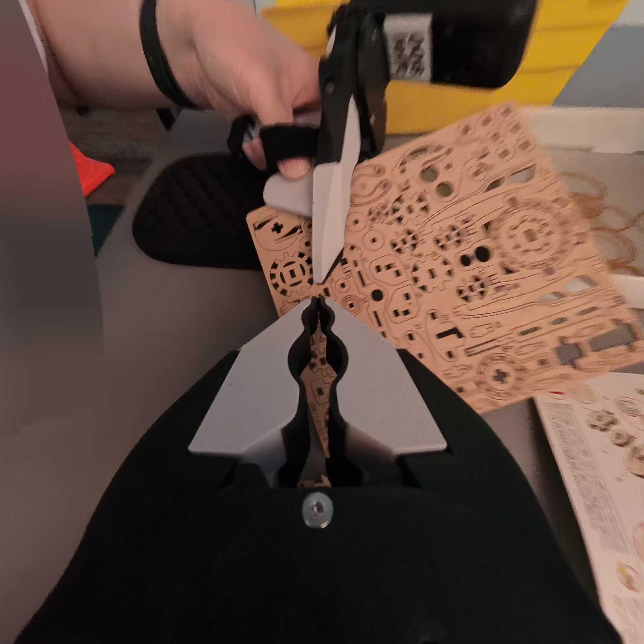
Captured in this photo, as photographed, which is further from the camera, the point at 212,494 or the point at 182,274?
the point at 182,274

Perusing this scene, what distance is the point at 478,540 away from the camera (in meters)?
0.046

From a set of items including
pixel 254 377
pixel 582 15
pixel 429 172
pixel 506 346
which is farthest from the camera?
pixel 582 15

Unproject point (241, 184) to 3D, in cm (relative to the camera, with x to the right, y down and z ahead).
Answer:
(-7.3, -12.4, 24.4)

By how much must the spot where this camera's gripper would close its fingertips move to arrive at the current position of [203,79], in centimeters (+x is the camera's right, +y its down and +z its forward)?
(-8.0, -15.4, 3.3)

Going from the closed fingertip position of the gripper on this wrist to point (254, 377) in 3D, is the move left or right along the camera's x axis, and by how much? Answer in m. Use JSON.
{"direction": "left", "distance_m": 0.019}

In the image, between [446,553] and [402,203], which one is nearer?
[446,553]

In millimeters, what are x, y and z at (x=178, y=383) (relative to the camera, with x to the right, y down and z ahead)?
(-100, 43, 188)

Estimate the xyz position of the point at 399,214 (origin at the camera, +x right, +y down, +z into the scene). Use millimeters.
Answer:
(48, -66, 166)

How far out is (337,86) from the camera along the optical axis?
14.1 cm

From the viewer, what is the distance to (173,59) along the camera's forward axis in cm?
18.9

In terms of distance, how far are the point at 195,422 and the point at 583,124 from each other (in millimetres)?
391

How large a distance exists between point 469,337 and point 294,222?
0.415ft

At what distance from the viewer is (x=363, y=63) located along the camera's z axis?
0.492 ft

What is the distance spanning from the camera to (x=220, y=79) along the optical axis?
16.9cm

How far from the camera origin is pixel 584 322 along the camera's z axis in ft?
0.459

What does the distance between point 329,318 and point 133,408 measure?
156mm

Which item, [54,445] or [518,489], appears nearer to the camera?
[518,489]

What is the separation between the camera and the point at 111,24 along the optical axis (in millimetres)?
200

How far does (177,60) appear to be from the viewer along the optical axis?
188mm

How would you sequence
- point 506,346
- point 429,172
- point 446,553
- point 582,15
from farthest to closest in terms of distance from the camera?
1. point 582,15
2. point 429,172
3. point 506,346
4. point 446,553

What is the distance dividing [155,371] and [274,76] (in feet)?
0.677

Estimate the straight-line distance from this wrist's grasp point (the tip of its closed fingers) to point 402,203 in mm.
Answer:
80

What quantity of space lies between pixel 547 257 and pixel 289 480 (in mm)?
191

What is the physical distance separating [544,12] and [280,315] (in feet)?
1.005

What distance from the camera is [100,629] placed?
1.49 inches

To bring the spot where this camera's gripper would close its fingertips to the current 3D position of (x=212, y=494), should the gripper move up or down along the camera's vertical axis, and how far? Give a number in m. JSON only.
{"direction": "down", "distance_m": 0.047}
